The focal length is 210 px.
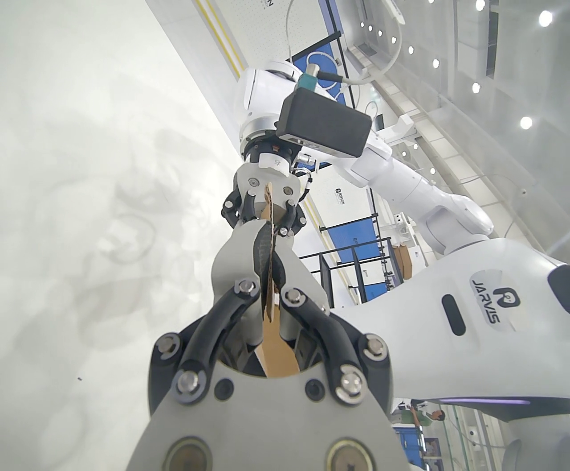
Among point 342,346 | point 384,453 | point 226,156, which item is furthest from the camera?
point 226,156

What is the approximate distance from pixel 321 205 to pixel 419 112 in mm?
3487

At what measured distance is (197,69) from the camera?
1679mm

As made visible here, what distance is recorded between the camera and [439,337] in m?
0.349

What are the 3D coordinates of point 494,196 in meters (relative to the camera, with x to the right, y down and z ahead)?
(3.964, -0.770, 3.552)

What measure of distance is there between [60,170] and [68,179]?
1.2 cm

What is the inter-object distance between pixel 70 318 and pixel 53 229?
93 mm

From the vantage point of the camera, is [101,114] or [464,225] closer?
[101,114]

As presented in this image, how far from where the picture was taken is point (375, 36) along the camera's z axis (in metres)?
4.870

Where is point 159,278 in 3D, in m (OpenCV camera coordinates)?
(-0.167, 0.057, 0.312)

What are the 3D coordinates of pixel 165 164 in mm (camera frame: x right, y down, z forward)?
(-187, -131, 370)

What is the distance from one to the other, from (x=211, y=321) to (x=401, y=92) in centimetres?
687.2

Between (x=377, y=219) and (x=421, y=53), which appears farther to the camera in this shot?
(x=421, y=53)

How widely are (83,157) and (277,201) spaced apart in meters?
0.245

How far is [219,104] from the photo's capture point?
6.202 ft

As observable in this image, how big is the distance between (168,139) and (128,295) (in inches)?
11.24

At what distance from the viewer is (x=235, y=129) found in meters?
2.070

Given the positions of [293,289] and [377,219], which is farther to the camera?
[377,219]

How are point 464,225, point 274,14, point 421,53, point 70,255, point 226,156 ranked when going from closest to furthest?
1. point 70,255
2. point 464,225
3. point 226,156
4. point 274,14
5. point 421,53

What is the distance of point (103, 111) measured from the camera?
0.920 feet

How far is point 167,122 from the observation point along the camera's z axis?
396mm

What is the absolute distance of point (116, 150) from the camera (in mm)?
290

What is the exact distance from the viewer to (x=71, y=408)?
0.590ft
